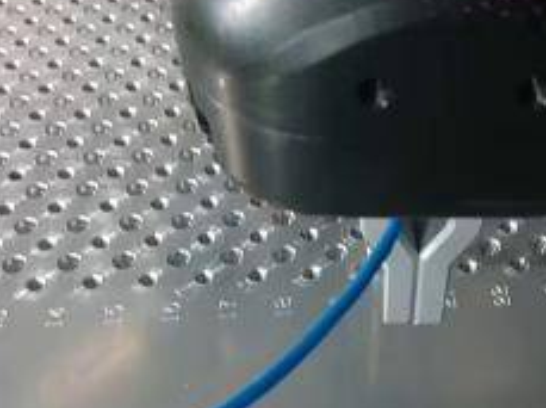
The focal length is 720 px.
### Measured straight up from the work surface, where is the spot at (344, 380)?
Roughly 0 millimetres.

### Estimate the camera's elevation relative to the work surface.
Roughly 207 millimetres.

